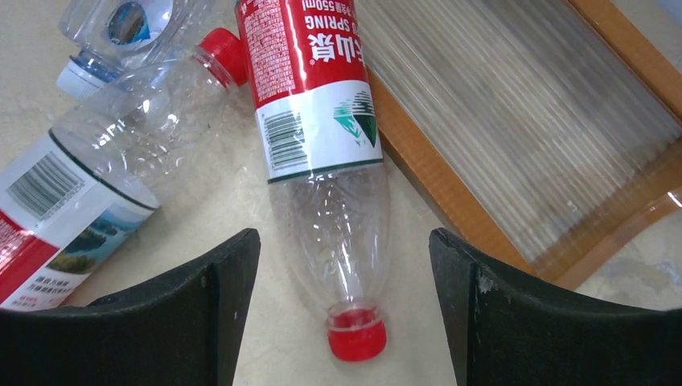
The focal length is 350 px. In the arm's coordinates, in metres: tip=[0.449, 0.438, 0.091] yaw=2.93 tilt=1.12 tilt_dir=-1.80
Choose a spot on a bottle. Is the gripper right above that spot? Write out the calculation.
Bottle: pixel (86, 184)
Going straight down, the gripper lands at: (341, 242)
Offset right in the image ≈ -0.120 m
Offset up in the image ≈ 0.023 m
Image right, in the arm's axes = (cos(yaw), sin(yaw)) = (cos(2.93), sin(2.93)) = (-0.978, 0.210)
Image up, in the arm's axes = (-sin(yaw), cos(yaw)) = (-0.210, -0.978)
Move = offset right × image right + offset up × image up = -0.120 × (-0.978, 0.210) + 0.023 × (-0.210, -0.978) = (0.113, -0.048) m
Target = tip + move = (0.449, 0.438) + (0.113, -0.048) = (0.562, 0.390) m
Distance to move = √(0.113² + (-0.048)²) = 0.123 m
Lined up (within 0.02 m)? 0.123 ≥ 0.02, so no
